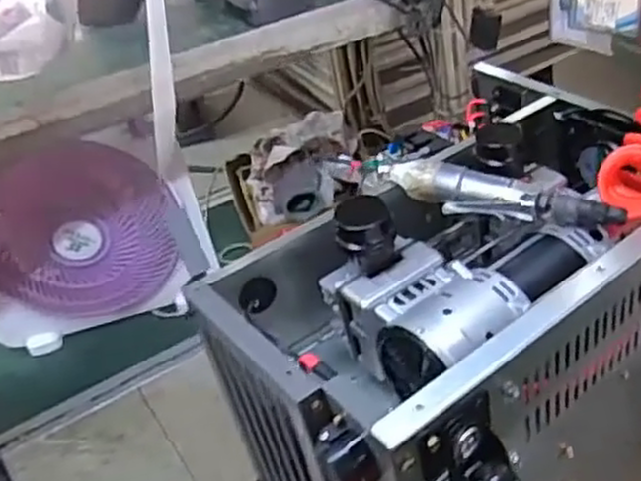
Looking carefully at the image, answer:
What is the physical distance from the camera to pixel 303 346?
84.1cm

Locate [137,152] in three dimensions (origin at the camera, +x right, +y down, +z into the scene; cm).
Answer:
(-24.6, -12.2, 108.7)

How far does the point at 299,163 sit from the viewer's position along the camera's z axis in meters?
1.341

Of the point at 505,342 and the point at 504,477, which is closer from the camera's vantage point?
the point at 504,477

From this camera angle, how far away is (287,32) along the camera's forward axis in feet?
3.351

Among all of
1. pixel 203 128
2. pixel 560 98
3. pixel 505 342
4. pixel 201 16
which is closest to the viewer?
pixel 505 342

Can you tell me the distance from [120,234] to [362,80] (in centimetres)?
58.5

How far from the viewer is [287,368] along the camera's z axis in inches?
23.34

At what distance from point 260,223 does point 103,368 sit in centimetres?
33.1

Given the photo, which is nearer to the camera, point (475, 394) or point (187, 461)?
point (475, 394)

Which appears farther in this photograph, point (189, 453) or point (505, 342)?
point (189, 453)

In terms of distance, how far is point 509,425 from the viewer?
596mm

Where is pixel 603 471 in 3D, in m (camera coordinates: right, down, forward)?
(0.320, 0.264, 0.791)

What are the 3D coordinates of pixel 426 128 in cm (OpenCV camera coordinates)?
(13.9, -14.7, 95.7)

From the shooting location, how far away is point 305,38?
1.040m

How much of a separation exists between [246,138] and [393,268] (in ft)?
2.658

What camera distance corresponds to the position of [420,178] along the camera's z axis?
0.769 meters

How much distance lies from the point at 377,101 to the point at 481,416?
101.3 cm

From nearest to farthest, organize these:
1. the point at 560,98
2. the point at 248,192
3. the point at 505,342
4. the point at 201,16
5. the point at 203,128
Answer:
1. the point at 505,342
2. the point at 560,98
3. the point at 201,16
4. the point at 248,192
5. the point at 203,128

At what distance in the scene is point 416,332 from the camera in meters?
0.625

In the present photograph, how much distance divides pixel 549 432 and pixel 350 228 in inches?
14.01

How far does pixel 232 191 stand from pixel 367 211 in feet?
2.266

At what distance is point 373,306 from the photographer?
0.697 m
